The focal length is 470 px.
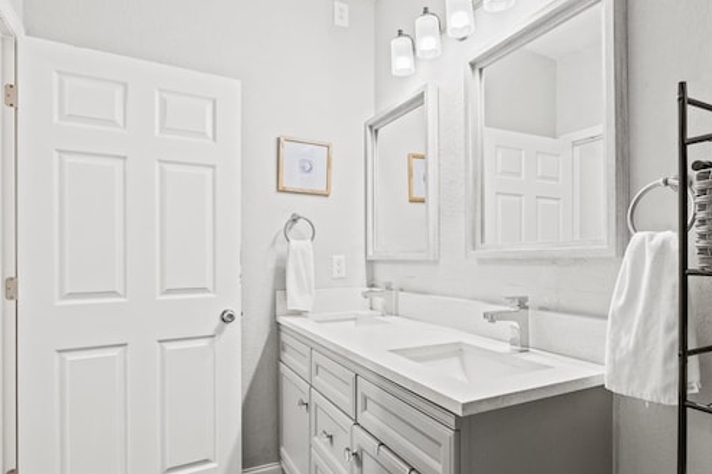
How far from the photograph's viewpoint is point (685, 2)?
1.05m

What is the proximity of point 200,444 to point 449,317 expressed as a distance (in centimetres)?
121

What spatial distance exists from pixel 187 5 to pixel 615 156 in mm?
1988

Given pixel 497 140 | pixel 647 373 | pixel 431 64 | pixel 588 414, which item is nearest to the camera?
pixel 647 373

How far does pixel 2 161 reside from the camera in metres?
1.81

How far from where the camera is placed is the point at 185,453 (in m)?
2.04

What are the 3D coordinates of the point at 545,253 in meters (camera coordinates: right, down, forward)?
(0.59, 0.05, 1.41)

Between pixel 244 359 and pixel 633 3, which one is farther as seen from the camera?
pixel 244 359

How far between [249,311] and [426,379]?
137 cm

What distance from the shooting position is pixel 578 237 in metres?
1.32

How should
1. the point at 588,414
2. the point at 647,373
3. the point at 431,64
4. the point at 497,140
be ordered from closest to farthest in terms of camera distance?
the point at 647,373
the point at 588,414
the point at 497,140
the point at 431,64

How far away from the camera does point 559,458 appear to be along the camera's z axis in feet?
3.57

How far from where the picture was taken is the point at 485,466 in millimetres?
998

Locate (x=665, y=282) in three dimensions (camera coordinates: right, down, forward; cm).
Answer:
(67, 10, 96)

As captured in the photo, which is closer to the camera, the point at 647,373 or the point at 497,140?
the point at 647,373

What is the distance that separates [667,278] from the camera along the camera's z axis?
96 cm

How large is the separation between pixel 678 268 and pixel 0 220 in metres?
2.13

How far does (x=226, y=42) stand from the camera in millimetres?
2319

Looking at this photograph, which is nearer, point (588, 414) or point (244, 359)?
point (588, 414)

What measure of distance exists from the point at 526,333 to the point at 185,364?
143cm

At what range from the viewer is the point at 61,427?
1866 mm

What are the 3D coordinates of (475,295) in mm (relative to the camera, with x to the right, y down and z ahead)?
(463, 225, 1760)

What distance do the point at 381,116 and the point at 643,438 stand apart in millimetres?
1812
